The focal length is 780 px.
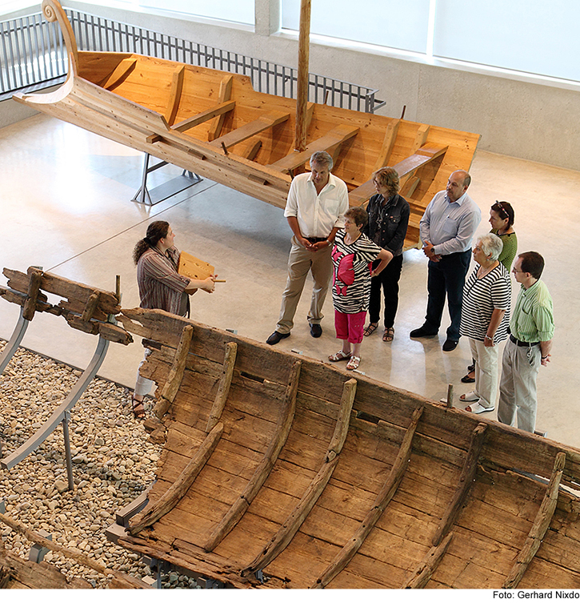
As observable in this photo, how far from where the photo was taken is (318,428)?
4666 millimetres

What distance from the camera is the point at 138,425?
592 centimetres

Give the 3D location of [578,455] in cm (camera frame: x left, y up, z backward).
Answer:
(-145, -78, -395)

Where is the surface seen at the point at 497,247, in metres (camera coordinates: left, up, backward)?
(-1.36, 0.35, -5.15)

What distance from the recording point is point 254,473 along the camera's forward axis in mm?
4490

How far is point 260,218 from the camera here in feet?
29.8

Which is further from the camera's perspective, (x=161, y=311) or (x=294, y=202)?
(x=294, y=202)

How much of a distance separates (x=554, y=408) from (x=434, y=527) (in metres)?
2.23

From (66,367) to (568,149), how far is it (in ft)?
23.0

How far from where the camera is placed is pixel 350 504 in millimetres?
4335

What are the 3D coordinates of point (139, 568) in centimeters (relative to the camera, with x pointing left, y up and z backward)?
(91, -161, -473)

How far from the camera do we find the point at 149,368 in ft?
16.4

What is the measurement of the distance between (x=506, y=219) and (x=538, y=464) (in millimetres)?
2145

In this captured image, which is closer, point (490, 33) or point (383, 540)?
point (383, 540)

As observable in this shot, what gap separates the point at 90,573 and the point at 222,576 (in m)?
1.24

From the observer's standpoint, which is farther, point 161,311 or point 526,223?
point 526,223

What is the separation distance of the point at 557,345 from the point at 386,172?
218cm

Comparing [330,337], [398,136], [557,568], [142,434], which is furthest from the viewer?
[398,136]

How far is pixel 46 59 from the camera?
43.0ft

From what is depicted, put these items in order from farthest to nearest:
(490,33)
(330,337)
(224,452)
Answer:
(490,33)
(330,337)
(224,452)

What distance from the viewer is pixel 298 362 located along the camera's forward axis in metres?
4.61

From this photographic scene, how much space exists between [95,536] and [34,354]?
2276 millimetres

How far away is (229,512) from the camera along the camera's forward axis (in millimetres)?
4237
